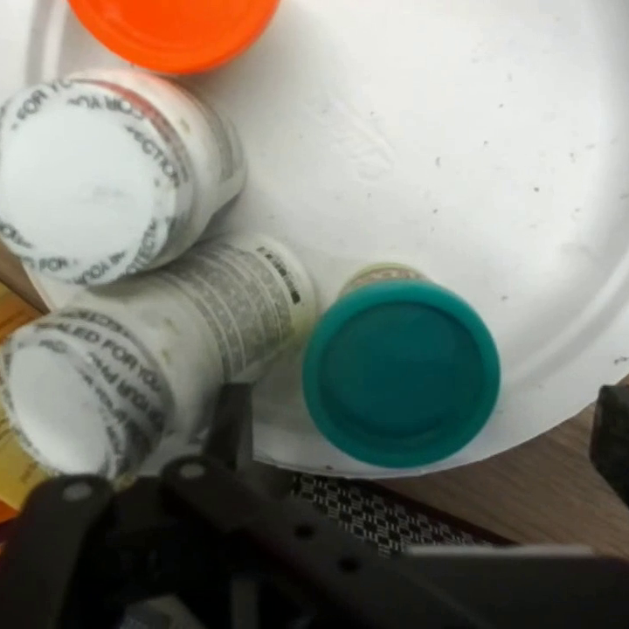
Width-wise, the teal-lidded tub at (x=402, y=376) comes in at 5.1 centimeters.
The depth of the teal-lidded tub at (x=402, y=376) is 16.6 centimeters.
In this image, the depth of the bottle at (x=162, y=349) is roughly 13.4 centimeters.
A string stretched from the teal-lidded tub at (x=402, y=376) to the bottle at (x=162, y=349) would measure 6.4 centimeters.
